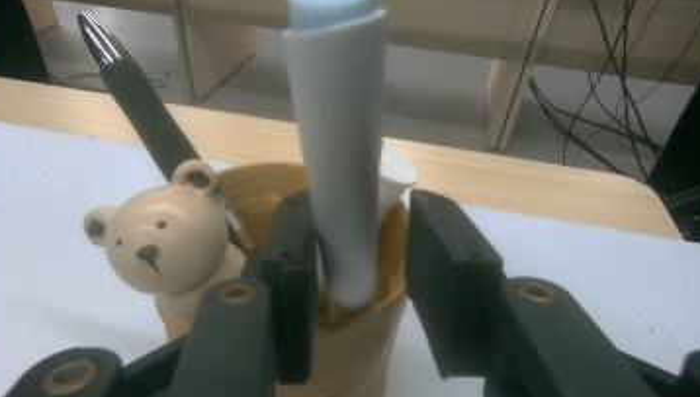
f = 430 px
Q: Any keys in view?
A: no
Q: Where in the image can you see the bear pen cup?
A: (347, 368)
